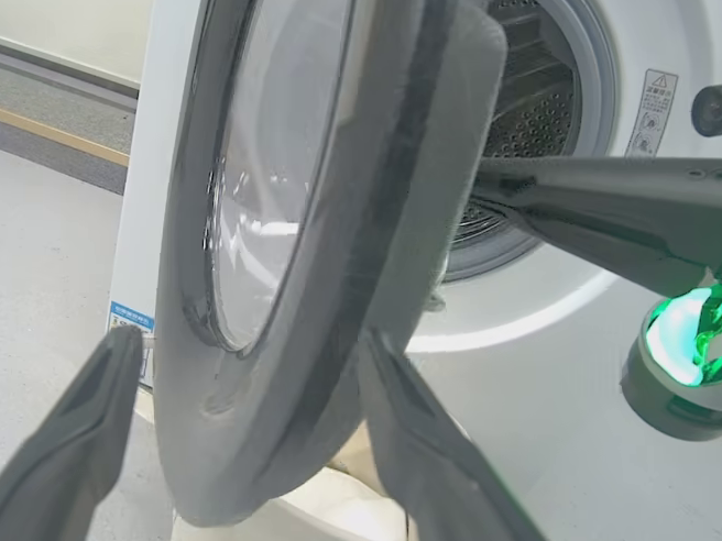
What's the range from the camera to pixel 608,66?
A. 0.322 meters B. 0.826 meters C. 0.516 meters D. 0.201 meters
C. 0.516 meters
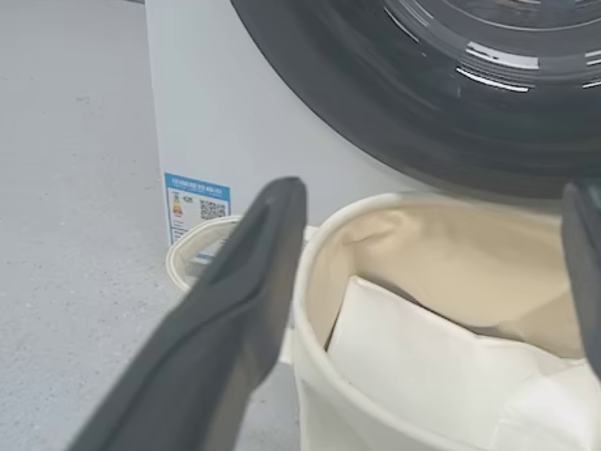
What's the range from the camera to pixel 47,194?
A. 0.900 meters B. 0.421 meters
A. 0.900 meters
